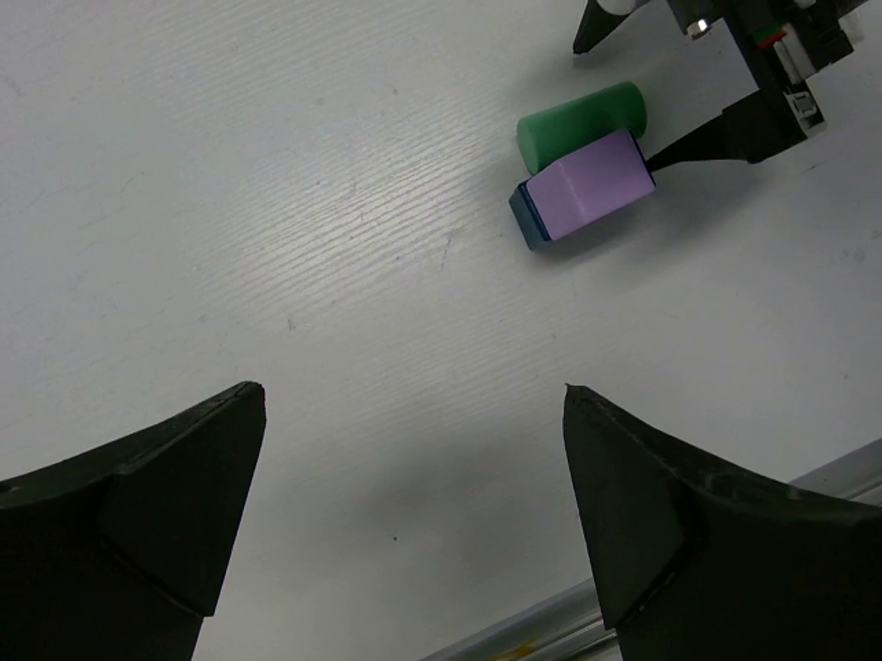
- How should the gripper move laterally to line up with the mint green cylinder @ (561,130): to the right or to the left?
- Right.
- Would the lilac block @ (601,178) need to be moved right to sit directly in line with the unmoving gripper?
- No.
